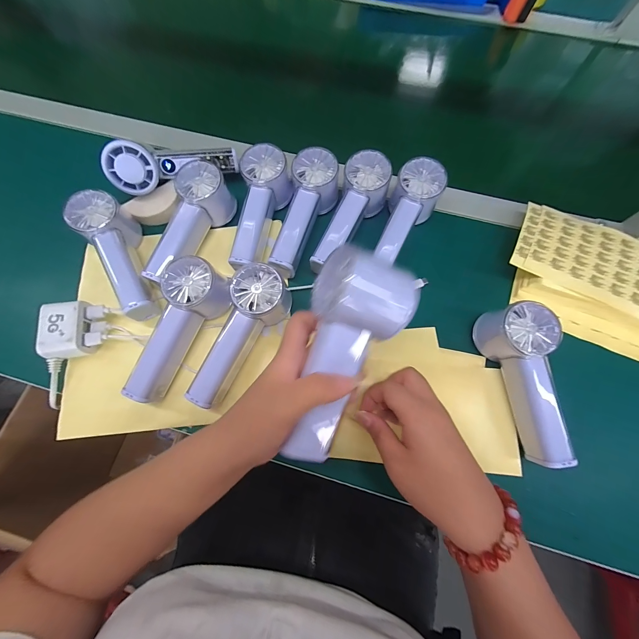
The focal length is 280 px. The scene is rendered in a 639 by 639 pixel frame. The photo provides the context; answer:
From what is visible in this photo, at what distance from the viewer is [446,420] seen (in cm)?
23.6

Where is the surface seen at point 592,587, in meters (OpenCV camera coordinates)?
(0.737, 0.725, 0.768)

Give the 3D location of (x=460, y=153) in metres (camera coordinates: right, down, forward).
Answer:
(0.457, -0.538, 0.921)

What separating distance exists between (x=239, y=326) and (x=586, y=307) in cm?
38.0

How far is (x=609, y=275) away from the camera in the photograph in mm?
314

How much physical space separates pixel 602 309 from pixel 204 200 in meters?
0.465

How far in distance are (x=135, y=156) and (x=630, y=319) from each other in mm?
586

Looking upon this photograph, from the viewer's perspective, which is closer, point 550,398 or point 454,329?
point 550,398

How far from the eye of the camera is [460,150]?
0.917 metres

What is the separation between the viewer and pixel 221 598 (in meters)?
0.210

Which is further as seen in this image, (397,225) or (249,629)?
(397,225)

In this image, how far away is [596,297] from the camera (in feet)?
1.017

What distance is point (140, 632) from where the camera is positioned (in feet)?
0.594

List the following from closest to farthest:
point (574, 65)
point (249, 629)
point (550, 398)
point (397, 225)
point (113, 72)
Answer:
point (249, 629)
point (550, 398)
point (397, 225)
point (574, 65)
point (113, 72)

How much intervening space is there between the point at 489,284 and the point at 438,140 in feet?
2.781

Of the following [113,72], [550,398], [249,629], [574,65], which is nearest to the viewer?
[249,629]

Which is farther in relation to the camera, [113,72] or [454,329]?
[113,72]

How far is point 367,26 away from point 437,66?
18.6 cm

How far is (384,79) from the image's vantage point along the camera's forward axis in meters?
0.925

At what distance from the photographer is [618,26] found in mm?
480

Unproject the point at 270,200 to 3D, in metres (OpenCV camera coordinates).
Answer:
(-0.059, -0.143, 0.341)

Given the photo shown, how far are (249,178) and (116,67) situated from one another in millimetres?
1227

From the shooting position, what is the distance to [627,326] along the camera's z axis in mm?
315
